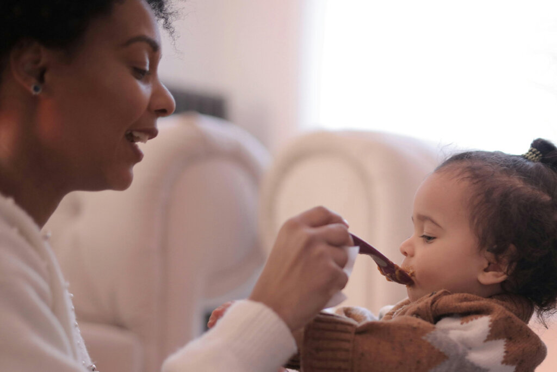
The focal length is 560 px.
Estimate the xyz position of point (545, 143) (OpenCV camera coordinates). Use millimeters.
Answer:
(458, -73, 956)

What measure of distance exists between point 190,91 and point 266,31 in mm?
579

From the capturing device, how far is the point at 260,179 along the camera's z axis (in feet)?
6.78

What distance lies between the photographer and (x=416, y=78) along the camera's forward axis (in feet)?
7.44

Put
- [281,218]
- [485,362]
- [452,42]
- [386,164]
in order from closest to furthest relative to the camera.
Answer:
[485,362] < [386,164] < [281,218] < [452,42]

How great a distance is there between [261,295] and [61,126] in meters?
0.34

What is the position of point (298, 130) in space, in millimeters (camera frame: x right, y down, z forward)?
(112, -313, 3146)

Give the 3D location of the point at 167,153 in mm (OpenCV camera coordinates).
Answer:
(-359, -104, 1809)

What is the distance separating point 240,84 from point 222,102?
0.53 ft

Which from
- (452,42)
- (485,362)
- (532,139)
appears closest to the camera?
(485,362)

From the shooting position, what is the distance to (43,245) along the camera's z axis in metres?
0.66

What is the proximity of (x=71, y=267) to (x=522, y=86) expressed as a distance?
4.75 feet

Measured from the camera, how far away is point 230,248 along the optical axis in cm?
194

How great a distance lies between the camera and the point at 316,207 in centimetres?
72

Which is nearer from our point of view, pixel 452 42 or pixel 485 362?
pixel 485 362

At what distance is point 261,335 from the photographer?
63cm

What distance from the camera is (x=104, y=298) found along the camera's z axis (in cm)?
178

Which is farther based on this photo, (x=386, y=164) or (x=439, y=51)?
(x=439, y=51)

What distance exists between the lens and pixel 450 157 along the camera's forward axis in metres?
0.98

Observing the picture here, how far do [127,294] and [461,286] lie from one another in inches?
46.1

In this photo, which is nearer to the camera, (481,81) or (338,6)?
(481,81)

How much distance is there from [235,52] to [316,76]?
735mm

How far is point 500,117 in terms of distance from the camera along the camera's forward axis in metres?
1.39
